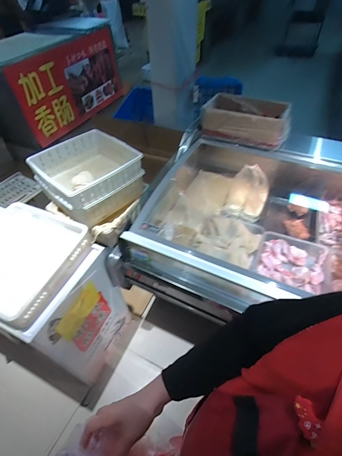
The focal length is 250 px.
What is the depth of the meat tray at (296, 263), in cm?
109.8
